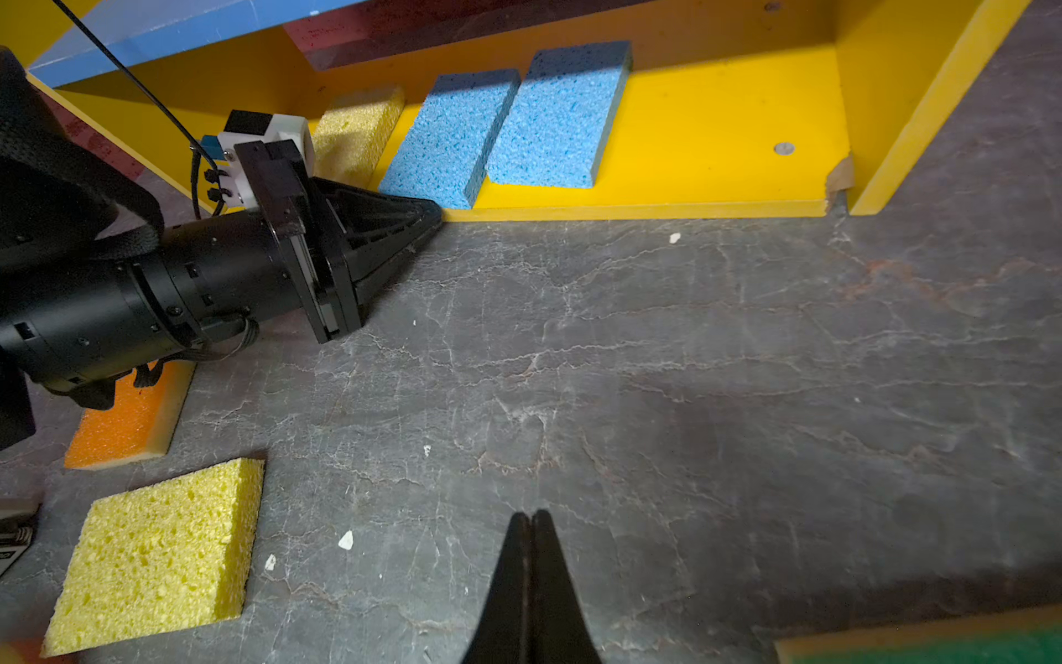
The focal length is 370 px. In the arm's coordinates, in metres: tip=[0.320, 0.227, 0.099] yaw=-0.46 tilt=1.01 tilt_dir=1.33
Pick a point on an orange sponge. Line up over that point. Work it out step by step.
Orange sponge: pixel (123, 434)
Where the gripper would land: (586, 544)
Error right in the image ≈ -0.307 m
Error up in the image ≈ 0.058 m
Image right, in the arm's axes = (cos(yaw), sin(yaw)) = (cos(-0.46), sin(-0.46)) = (0.896, -0.444)
Image up, in the arm's axes = (-sin(yaw), cos(yaw)) = (0.444, 0.896)
Move = error right × image right + error up × image up = -0.307 × (0.896, -0.444) + 0.058 × (0.444, 0.896) = (-0.249, 0.188) m
Goal = tip + move = (0.320, 0.227) + (-0.249, 0.188) = (0.071, 0.415) m
Distance to move = √((-0.249)² + 0.188²) = 0.312 m
Already lined up (within 0.02 m)? 0.312 ≥ 0.02, so no
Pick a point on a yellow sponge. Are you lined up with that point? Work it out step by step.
Yellow sponge: pixel (160, 563)
Where the gripper would land: (586, 544)
Error right in the image ≈ -0.234 m
Error up in the image ≈ -0.011 m
Image right, in the arm's axes = (cos(yaw), sin(yaw)) = (cos(-0.46), sin(-0.46)) = (0.896, -0.444)
Image up, in the arm's axes = (-sin(yaw), cos(yaw)) = (0.444, 0.896)
Move = error right × image right + error up × image up = -0.234 × (0.896, -0.444) + (-0.011) × (0.444, 0.896) = (-0.215, 0.094) m
Goal = tip + move = (0.320, 0.227) + (-0.215, 0.094) = (0.105, 0.321) m
Distance to move = √((-0.215)² + 0.094²) = 0.235 m
Lined up (within 0.02 m)? 0.235 ≥ 0.02, so no
